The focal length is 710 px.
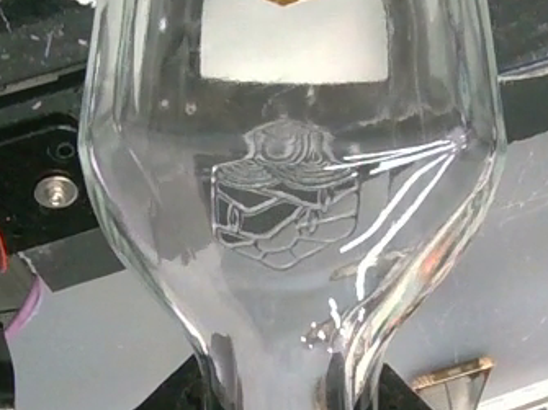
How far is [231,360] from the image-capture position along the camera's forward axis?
0.103 metres

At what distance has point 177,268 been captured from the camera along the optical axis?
0.105 metres

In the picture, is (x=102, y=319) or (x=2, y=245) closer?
(x=2, y=245)

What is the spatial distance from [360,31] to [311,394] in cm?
5.4

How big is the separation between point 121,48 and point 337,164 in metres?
0.037

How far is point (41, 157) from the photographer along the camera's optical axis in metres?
0.340

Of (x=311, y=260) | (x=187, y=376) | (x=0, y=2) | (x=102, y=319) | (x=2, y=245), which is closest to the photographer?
(x=311, y=260)

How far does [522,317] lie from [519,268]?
8.3 cm

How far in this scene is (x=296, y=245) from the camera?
102 mm

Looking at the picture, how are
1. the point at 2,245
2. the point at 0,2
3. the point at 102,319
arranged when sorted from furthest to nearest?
the point at 102,319
the point at 2,245
the point at 0,2

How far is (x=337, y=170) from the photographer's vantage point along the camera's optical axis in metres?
0.103

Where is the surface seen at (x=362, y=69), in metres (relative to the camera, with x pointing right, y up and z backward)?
(0.013, 0.020, -0.106)

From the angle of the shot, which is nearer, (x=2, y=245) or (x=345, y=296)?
(x=345, y=296)

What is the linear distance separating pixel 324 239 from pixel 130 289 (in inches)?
13.36

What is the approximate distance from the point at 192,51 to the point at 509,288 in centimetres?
50.1

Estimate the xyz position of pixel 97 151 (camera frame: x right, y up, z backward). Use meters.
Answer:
(-0.027, 0.008, -0.110)

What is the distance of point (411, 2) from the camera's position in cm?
11.0

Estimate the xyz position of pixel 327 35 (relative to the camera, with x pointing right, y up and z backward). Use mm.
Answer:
(8, 25, -107)

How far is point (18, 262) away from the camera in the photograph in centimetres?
38.4

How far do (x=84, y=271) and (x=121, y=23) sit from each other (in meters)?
0.310

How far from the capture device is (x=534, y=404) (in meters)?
0.773

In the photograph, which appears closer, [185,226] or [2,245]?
[185,226]

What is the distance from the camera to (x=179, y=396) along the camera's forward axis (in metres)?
0.111
